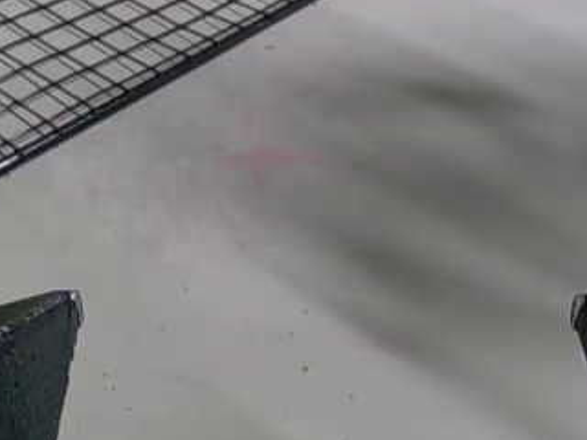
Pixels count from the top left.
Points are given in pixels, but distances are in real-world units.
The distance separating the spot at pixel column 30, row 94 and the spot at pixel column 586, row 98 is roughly 7 inches.
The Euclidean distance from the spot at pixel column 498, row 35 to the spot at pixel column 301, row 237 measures 5 inches.
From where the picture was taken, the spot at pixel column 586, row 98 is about 9 inches away.
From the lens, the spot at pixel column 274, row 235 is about 7 inches away.
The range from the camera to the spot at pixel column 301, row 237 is 7 inches.
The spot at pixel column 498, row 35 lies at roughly 10 inches from the camera.
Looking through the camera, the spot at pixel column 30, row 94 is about 8 inches away.
